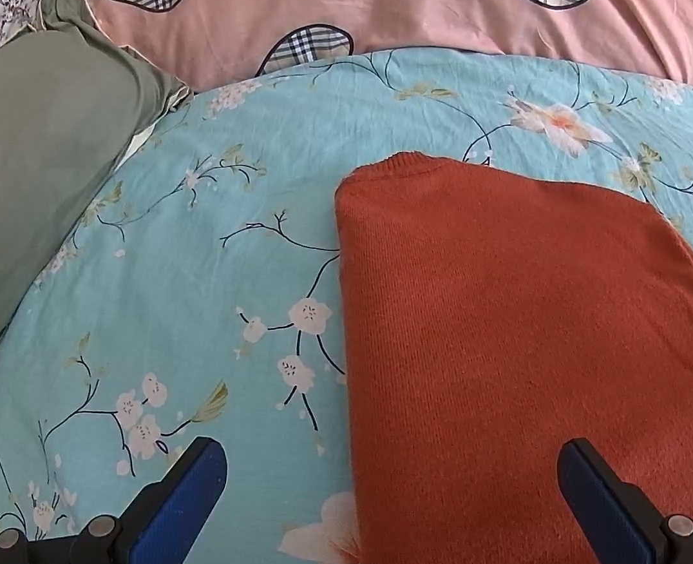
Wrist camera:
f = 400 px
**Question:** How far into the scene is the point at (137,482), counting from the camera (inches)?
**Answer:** About 7.6 in

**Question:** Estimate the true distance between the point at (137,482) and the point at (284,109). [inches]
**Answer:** About 16.3 in

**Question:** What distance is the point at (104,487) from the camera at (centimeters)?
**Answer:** About 19.0 cm

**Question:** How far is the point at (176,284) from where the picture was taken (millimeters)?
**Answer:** About 304 mm

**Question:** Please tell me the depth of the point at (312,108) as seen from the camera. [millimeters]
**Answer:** About 438 mm

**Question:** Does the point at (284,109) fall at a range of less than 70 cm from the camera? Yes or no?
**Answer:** Yes

